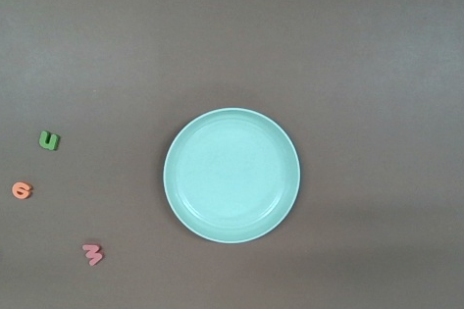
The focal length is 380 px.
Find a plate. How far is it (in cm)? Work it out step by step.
Location: (232, 161)
Endpoints: (164, 175), (299, 175)
Size in pixels = 299 - 164 = 135 px
True size ≈ 19.7 cm
Distance from the camera = focal length · true size / size in pixels = 380 · 19.7 / 135 = 55.5 cm
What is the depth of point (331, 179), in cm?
57.8
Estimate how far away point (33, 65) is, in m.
0.541
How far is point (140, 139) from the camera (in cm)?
56.4
